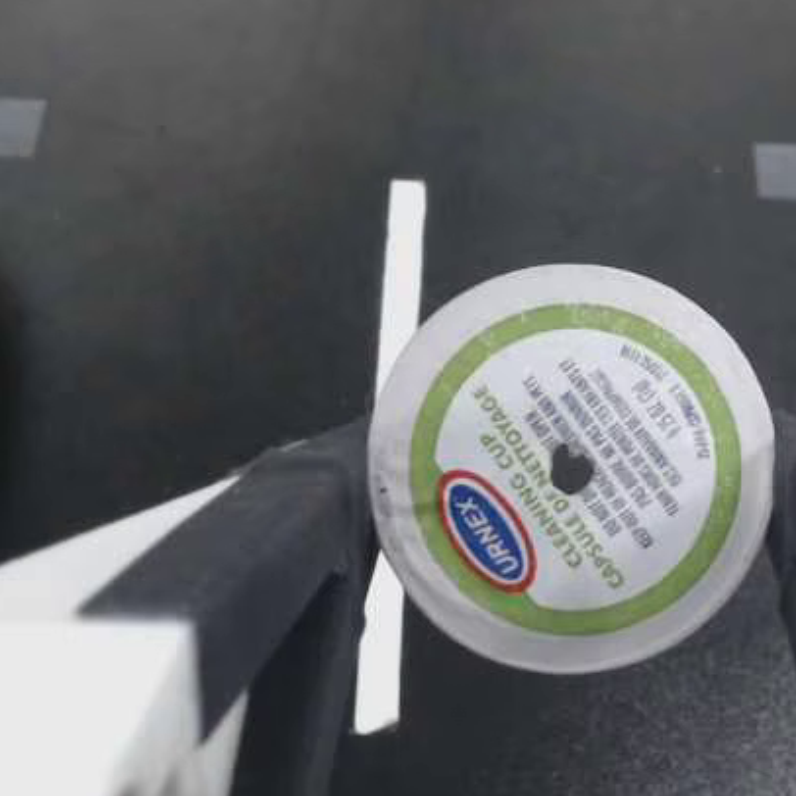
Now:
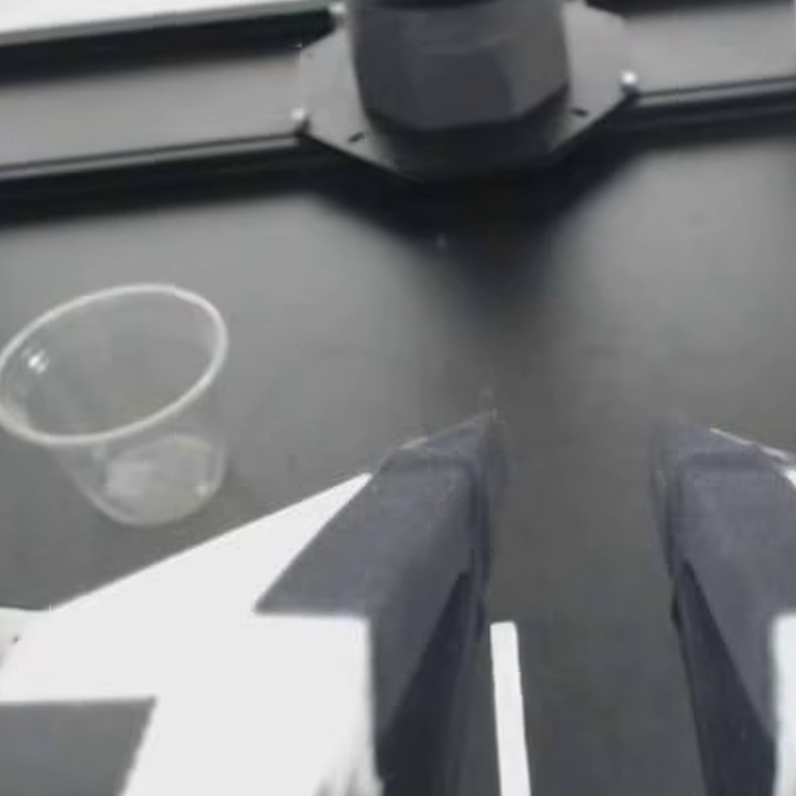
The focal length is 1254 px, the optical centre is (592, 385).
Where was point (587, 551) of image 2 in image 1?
[556, 118]
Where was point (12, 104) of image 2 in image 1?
out of view
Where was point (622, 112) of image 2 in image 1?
out of view
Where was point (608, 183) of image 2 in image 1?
out of view
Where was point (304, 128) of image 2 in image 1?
out of view
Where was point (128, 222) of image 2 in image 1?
out of view
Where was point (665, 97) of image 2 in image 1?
out of view
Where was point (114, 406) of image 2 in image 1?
out of view
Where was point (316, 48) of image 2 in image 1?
out of view
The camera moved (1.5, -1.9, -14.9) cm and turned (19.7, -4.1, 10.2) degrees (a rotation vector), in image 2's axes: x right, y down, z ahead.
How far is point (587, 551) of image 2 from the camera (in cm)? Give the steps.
Same point in image 1: (556, 118)
Lens distortion: small
Without the rotation = (556, 118) rotated by (-19.7, 4.1, -10.2) degrees = (638, 554)
Disparity in x = 638 - 587 = 51 px
Pixels from centre = 638 - 592 = 46 px
Depth = (focal length · move right - pixels from centre · move ahead) / disparity = (1254 · 1.5 - 46 · (-14.9)) / 51 = (1881 - (-685.4)) / 51 = 2566.4 / 51 = 50.3 cm
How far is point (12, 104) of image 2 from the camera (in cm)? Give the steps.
Same point in image 1: out of view, so can't triangulate
Estimated depth ≈ 75.8 cm
